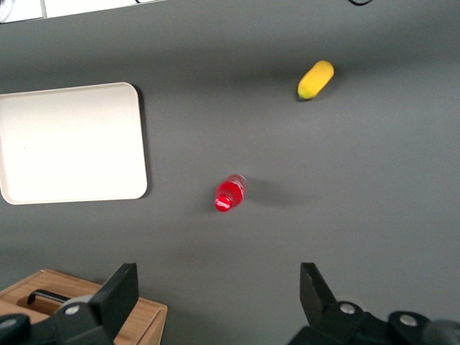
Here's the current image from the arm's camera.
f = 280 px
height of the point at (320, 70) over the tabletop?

47 mm

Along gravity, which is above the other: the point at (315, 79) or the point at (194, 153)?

the point at (315, 79)

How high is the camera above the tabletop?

620 mm

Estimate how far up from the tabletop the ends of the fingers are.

474 mm

